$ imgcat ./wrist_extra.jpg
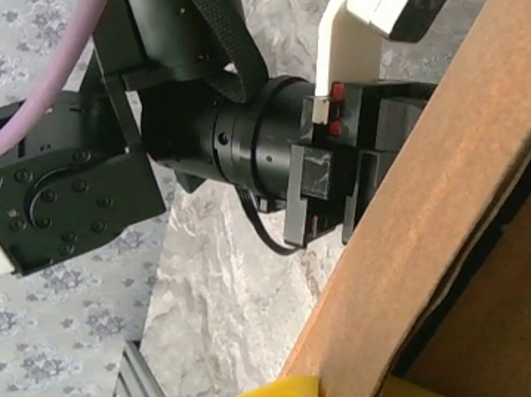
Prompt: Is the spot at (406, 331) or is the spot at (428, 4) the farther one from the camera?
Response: The farther one is the spot at (428, 4).

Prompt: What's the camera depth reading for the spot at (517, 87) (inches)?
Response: 2.5 in or so.

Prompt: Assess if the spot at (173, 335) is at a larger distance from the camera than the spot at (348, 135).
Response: yes

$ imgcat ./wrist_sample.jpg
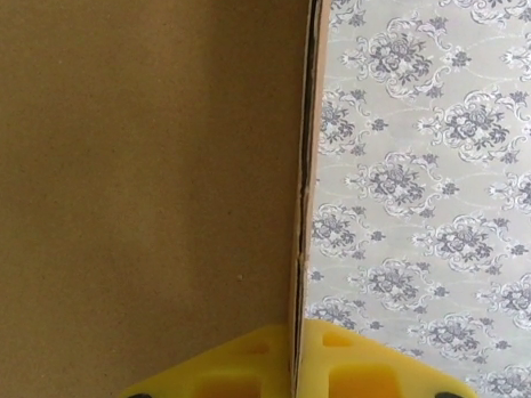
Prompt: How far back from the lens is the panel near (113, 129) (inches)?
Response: 4.8 in or so.

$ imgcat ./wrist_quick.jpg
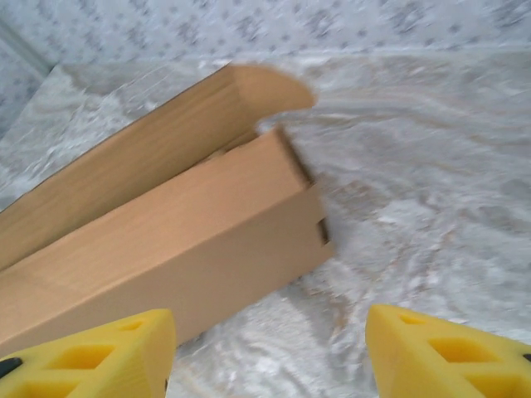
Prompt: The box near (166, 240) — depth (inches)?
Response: 8.4 in.

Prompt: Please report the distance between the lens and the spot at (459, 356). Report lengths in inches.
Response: I'd estimate 2.9 in.

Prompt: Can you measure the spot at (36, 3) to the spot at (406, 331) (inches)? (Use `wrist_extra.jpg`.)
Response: 27.4 in

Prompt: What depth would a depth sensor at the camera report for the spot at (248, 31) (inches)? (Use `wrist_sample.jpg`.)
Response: Looks like 4.2 in.

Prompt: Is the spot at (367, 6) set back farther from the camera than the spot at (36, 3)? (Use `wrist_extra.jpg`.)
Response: no

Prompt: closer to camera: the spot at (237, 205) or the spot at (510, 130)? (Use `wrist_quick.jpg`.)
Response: the spot at (237, 205)

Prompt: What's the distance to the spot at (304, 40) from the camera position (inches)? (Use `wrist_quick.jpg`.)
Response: Around 19.4 in.

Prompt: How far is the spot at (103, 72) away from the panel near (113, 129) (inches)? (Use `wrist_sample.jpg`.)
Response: Somewhere around 0.6 in.

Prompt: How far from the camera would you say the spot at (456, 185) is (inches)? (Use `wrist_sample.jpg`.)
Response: Estimated at 15.5 in.

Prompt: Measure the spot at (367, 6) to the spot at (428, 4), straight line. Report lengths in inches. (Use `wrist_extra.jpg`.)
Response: Best guess: 1.0 in.

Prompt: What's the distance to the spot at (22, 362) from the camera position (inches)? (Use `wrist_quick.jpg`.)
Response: 2.5 in.

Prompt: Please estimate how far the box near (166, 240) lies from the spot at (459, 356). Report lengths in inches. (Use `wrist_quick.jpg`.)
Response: Estimated: 7.0 in.

